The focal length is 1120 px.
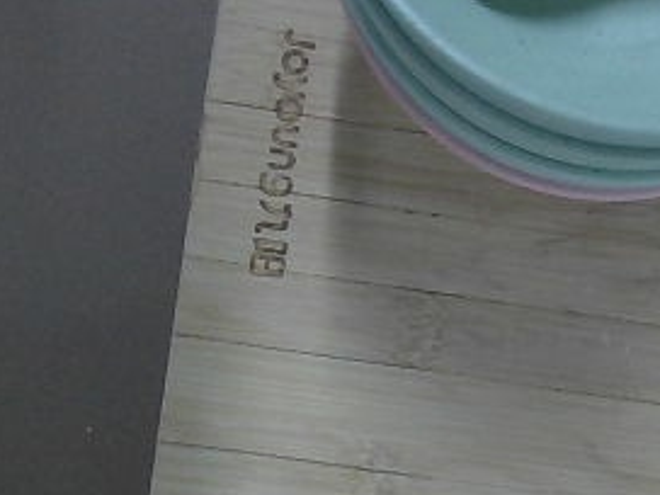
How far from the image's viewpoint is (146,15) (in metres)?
0.349

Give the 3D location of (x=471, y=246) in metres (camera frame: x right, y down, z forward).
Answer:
(0.041, 0.000, 0.323)

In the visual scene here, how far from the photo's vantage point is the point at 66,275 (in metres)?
0.344

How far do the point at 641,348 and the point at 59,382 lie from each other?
0.172 metres

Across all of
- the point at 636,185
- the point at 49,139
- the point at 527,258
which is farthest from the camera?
the point at 49,139

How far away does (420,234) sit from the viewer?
324 mm

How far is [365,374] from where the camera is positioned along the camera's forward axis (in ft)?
1.056

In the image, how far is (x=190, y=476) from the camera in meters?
0.323

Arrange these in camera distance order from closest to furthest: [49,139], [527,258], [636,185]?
[636,185] < [527,258] < [49,139]

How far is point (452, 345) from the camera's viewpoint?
12.64 inches

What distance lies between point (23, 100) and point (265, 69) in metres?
0.075

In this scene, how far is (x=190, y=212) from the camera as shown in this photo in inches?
12.95

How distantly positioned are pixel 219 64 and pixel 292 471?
0.387 feet

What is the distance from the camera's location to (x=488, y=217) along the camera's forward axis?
0.323 m

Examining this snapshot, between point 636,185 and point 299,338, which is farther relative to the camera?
point 299,338

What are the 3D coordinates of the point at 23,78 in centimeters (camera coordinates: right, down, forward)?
(-9.0, -4.9, 35.0)

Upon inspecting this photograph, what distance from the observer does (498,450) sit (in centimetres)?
31.8

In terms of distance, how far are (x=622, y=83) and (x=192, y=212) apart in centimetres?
13.0

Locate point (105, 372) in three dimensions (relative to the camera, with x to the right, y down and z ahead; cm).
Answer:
(-6.6, 3.7, 34.0)

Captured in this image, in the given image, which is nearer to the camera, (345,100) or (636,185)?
(636,185)

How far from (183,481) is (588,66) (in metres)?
0.161

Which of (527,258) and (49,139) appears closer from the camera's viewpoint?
(527,258)

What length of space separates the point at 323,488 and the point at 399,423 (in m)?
0.029
